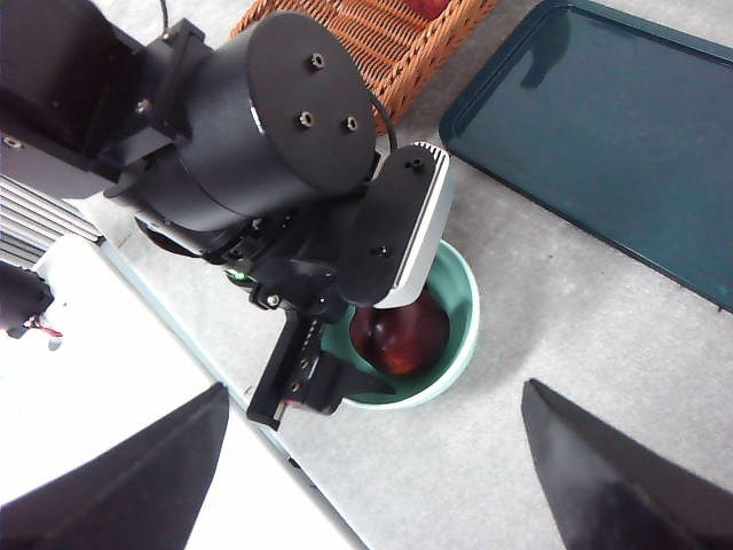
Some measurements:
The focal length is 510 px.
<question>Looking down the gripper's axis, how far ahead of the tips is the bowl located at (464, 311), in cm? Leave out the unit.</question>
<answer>18.2</answer>
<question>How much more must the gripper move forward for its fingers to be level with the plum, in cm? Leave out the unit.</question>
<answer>16.8</answer>
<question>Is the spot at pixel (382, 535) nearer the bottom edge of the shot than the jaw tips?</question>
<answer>yes</answer>
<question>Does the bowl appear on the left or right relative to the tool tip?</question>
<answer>right</answer>
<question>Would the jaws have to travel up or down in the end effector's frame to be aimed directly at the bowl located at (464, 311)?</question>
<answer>down</answer>
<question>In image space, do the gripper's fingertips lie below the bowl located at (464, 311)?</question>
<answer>yes</answer>
